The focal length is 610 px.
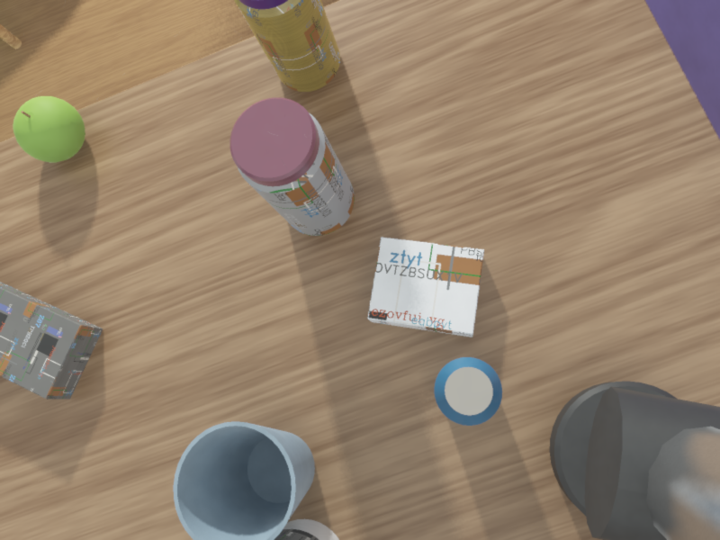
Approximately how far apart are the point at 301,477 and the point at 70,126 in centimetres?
40.9

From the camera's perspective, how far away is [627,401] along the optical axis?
34.5cm

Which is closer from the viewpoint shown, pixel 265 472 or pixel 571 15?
pixel 265 472

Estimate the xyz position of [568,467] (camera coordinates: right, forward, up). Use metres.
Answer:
(0.162, 0.472, -0.153)

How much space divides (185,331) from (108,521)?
185 millimetres

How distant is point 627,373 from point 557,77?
276 mm

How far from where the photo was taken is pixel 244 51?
631mm

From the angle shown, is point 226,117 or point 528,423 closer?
point 528,423

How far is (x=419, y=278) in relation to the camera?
1.726 ft

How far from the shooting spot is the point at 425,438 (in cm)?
52.7

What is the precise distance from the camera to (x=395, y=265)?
53.2 cm

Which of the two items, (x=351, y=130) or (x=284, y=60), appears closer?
(x=284, y=60)

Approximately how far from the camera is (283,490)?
0.534 meters

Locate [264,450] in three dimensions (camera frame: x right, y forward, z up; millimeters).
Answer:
(-86, 544, -161)

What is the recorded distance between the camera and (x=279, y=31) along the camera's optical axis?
1.647 feet

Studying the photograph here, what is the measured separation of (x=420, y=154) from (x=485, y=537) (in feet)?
1.125

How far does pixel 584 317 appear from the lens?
1.722 ft
